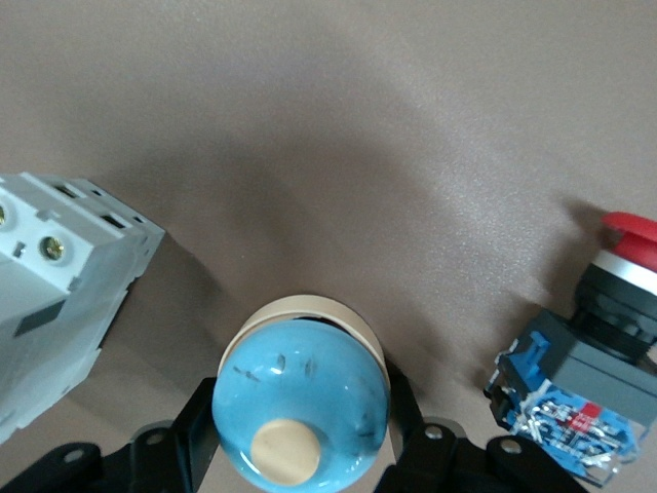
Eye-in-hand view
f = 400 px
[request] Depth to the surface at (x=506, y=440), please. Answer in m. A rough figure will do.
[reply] The depth is 0.11 m.
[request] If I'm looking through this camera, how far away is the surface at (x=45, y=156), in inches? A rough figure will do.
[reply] 6 in, roughly.
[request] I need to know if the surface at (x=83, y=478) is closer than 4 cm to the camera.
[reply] no
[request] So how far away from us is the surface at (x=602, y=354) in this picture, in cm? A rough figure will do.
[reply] About 11 cm.
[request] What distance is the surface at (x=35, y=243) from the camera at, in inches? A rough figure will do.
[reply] The camera is 4 in from the surface at (x=35, y=243).
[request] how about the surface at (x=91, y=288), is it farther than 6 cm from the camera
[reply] yes
